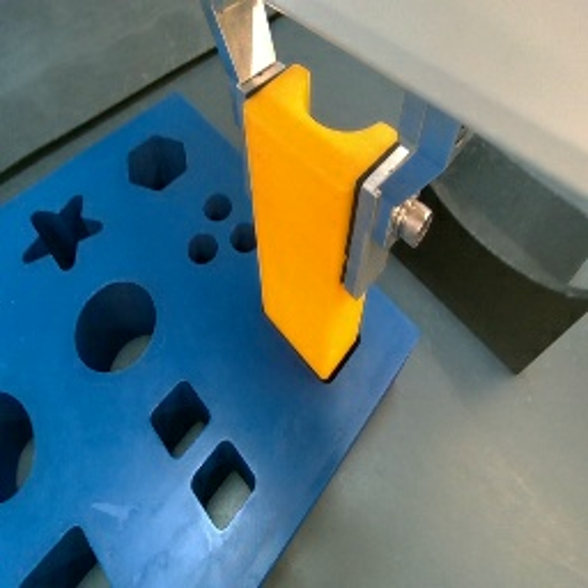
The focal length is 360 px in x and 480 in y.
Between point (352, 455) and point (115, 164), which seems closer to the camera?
point (352, 455)

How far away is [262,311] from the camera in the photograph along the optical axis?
20.2cm

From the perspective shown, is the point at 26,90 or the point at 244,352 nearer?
the point at 244,352

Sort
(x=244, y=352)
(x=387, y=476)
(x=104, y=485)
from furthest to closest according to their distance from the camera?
1. (x=387, y=476)
2. (x=244, y=352)
3. (x=104, y=485)

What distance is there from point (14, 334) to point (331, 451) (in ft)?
0.562

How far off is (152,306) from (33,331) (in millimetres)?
61

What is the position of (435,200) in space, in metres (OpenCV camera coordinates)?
(0.097, -0.047, 0.234)

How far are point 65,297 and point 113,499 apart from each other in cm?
9.1

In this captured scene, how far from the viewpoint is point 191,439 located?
21.4cm

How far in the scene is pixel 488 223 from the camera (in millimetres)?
296

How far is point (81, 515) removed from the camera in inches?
6.10

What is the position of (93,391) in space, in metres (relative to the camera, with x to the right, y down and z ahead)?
(-0.097, 0.036, 0.178)

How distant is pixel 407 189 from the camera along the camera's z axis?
97mm

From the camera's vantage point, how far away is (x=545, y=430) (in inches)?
9.12

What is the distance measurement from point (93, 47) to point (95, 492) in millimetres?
299

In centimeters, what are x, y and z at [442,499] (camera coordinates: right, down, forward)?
(9.2, 9.0, 21.1)

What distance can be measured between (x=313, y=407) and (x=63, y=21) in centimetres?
32.6

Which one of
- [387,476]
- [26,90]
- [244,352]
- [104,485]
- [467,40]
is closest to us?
[467,40]

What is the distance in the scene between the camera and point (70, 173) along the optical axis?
0.238 m

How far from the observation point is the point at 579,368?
25.2cm

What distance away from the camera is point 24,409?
188 millimetres

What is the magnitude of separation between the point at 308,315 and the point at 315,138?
6.3 centimetres

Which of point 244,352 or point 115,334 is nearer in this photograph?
point 244,352
